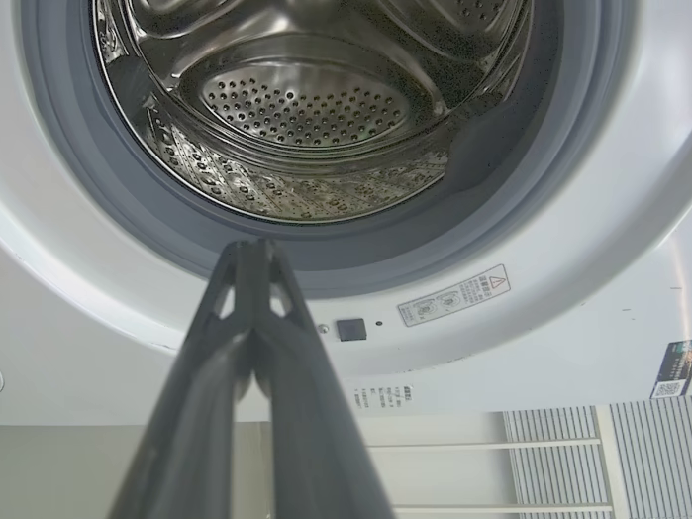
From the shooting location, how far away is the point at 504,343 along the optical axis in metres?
0.396

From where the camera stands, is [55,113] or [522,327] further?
[522,327]

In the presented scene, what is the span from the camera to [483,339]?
402mm

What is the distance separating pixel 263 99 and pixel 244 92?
0.031 m

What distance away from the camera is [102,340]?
1.303 feet

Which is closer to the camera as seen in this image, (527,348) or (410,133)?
(527,348)

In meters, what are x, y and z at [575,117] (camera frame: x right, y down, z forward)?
(0.132, -0.083, 0.303)

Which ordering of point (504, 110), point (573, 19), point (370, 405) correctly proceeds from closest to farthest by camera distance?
point (573, 19)
point (504, 110)
point (370, 405)

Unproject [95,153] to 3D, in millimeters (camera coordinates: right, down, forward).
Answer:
(-173, -74, 313)

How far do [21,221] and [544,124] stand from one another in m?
0.371

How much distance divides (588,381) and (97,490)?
0.742 m

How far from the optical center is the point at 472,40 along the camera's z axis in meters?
0.631

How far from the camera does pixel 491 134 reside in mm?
357

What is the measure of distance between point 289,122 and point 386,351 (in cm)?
43.0

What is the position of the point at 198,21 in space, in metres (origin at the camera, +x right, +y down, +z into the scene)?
(-0.197, -0.323, 0.618)

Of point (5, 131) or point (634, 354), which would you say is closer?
point (5, 131)

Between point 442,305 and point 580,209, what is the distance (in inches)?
4.63

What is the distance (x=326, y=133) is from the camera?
74.1 centimetres

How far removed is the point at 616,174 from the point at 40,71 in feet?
1.202

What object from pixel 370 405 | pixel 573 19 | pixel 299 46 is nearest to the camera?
pixel 573 19

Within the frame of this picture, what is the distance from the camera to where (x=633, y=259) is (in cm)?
34.9

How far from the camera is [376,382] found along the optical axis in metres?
0.425

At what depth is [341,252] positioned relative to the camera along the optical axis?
0.392m
